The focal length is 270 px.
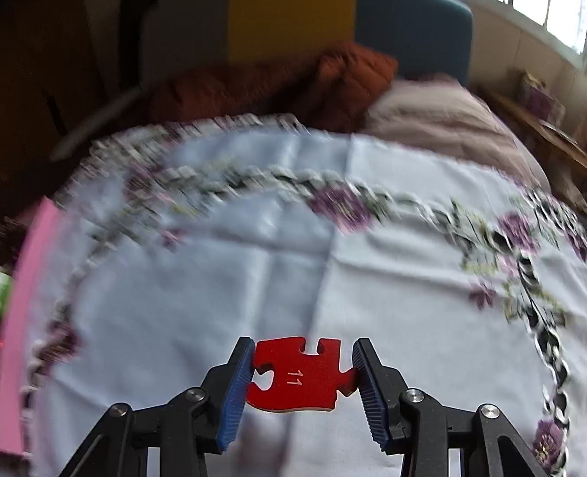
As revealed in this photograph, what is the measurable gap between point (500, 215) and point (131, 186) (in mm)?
423

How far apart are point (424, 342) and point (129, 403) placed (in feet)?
0.646

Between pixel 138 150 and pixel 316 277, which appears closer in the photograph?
pixel 316 277

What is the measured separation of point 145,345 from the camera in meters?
0.146

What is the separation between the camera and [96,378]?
0.125m

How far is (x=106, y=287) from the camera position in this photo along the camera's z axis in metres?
0.172

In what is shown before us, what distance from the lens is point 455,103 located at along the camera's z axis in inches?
15.82

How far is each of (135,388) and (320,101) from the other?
0.519 m

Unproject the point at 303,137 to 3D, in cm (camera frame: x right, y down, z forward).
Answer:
(1.1, -12.5, 31.5)

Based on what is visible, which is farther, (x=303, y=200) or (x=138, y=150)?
(x=138, y=150)

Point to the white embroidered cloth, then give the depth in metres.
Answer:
(218, 300), 0.171 metres

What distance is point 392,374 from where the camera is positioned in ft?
0.266

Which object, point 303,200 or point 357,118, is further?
point 357,118

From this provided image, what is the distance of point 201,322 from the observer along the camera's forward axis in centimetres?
16.0

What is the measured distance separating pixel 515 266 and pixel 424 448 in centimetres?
23.3

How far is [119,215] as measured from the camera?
23.2 centimetres

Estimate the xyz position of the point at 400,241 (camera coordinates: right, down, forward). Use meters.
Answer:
(0.087, 0.001, 0.207)

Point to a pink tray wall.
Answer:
(23, 317)

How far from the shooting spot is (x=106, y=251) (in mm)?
195
